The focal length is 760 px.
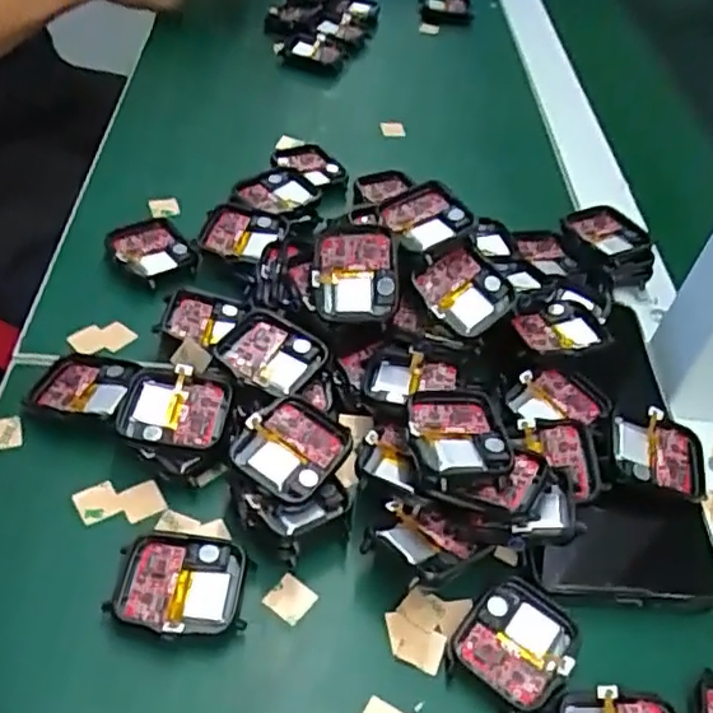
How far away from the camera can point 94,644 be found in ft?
0.85

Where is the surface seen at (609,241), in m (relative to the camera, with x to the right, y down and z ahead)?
(0.138, -0.063, 0.413)

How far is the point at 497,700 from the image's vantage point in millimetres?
257

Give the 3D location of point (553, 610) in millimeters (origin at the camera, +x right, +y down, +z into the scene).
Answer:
(73, 94, 280)

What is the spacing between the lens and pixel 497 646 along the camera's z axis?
0.27 m

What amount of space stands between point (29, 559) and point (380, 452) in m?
0.14

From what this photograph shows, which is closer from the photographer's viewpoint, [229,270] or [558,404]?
[558,404]

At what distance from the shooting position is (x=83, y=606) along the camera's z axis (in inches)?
10.55

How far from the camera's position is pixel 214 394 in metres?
0.32

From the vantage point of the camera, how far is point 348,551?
0.29m

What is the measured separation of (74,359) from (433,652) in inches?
7.80

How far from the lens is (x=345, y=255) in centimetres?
33.4

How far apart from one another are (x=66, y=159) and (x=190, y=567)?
19.01 inches

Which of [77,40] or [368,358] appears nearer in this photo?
[368,358]

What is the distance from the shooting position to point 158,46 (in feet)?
2.09

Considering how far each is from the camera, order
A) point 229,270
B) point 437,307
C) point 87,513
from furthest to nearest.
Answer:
point 229,270, point 437,307, point 87,513

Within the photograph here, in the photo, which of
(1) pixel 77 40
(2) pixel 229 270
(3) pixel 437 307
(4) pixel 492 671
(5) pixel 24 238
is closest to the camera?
(4) pixel 492 671

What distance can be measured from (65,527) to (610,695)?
20.6cm

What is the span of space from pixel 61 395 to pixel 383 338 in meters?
0.14

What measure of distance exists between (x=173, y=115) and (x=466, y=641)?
0.60 m

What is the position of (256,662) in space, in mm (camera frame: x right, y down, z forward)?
(-35, 106, 263)

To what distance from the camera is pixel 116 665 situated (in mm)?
255

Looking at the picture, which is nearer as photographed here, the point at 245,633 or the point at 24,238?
the point at 245,633
